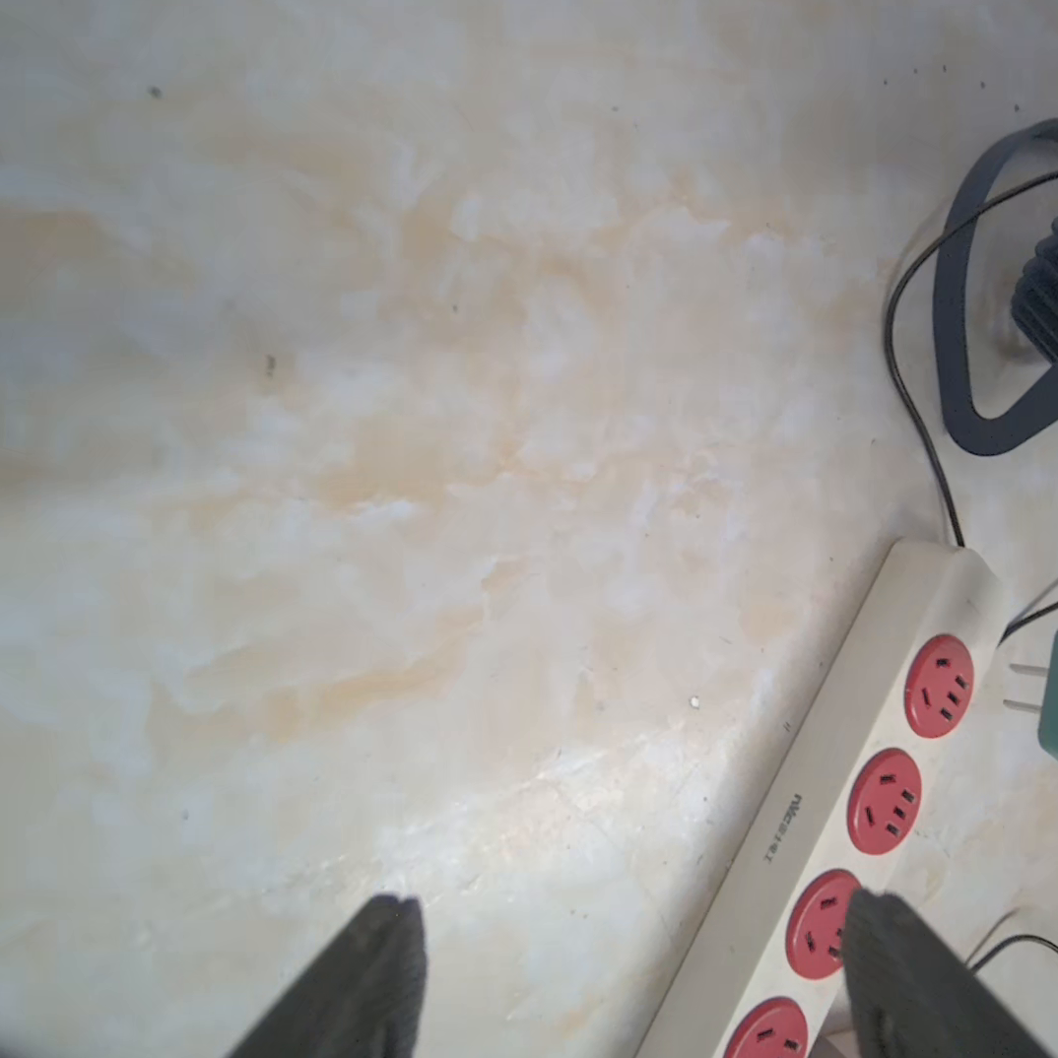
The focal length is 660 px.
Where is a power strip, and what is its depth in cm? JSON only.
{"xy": [754, 988], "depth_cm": 21.6}
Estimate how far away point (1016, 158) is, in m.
0.27
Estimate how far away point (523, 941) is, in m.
0.20
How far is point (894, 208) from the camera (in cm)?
24.3
